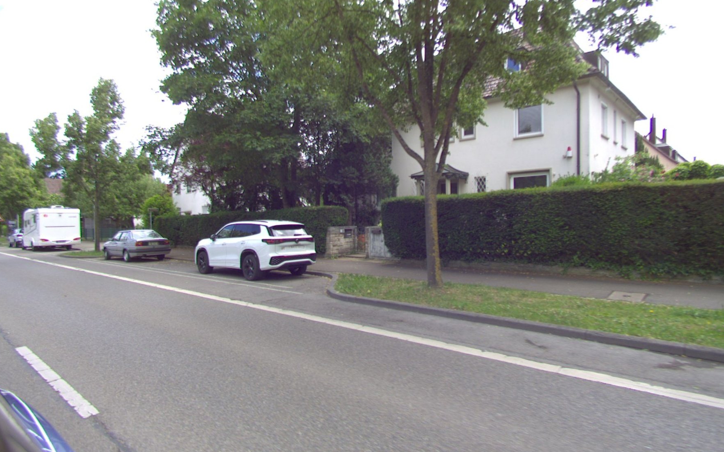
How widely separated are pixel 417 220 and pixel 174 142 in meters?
10.5

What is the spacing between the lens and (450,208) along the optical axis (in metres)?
11.7

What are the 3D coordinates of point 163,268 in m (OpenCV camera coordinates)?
(-7.71, 1.61, 15.82)

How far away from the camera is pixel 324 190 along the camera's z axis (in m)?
18.5

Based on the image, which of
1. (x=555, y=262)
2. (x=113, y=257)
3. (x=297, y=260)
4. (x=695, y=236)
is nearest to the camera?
(x=695, y=236)

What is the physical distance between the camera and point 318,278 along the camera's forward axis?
471 inches

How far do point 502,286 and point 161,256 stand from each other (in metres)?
15.3

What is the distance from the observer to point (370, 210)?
23507 millimetres

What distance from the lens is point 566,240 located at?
31.5 feet

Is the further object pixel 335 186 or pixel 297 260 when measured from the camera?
pixel 335 186

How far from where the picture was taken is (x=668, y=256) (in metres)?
8.57

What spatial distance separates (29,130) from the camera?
2109 cm

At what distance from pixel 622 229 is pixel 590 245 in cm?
78

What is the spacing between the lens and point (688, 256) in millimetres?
8213

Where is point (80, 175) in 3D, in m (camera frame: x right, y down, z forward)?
(-15.91, -2.80, 23.03)

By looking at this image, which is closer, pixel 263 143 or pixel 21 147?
pixel 263 143

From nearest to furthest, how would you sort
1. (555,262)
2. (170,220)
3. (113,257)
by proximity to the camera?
1. (555,262)
2. (113,257)
3. (170,220)

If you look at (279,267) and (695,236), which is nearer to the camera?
(695,236)

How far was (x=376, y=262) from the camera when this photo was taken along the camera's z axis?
14.5 metres

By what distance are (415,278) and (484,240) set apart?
2178 millimetres

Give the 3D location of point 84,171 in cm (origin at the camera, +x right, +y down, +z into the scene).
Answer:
(-1559, -299, 2290)

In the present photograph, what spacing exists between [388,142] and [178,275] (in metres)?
9.97

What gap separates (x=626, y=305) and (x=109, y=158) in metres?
24.7
